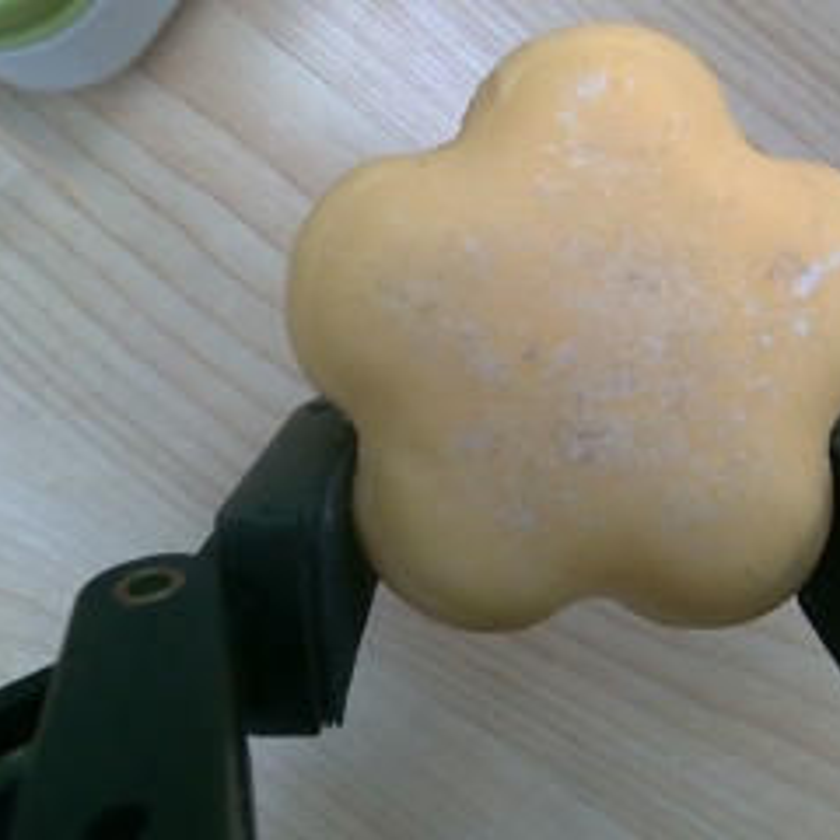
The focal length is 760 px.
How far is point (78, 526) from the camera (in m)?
0.147
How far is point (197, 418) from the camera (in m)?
0.145
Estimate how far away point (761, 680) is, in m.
0.165
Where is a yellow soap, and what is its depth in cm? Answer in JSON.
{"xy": [600, 292], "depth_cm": 6.9}
